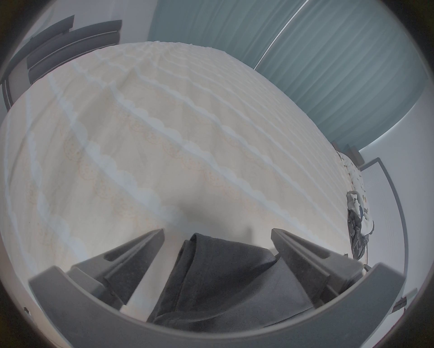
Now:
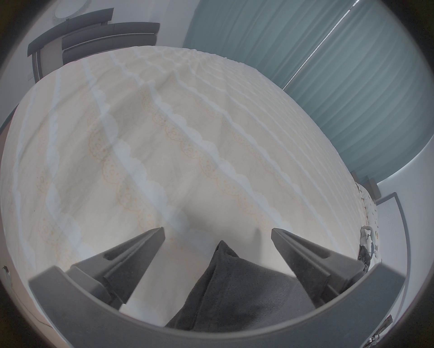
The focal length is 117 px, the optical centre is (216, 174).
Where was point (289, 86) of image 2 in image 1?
[261, 64]
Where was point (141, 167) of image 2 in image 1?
[111, 160]
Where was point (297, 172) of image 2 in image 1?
[267, 144]
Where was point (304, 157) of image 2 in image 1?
[275, 130]
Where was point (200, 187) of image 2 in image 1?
[165, 168]
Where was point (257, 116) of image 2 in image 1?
[221, 97]
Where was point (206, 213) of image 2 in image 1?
[172, 190]
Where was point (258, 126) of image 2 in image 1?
[223, 106]
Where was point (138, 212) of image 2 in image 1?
[113, 199]
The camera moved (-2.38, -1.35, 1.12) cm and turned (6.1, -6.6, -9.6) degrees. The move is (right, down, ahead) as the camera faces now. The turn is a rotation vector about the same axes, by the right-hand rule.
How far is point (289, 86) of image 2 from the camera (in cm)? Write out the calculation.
In image 1: (261, 64)
Lens distortion: too large to triangulate
Depth by eye: about 94.9 cm
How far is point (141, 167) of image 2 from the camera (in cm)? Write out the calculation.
In image 1: (111, 160)
Lens distortion: too large to triangulate
Depth by eye: about 9.8 cm
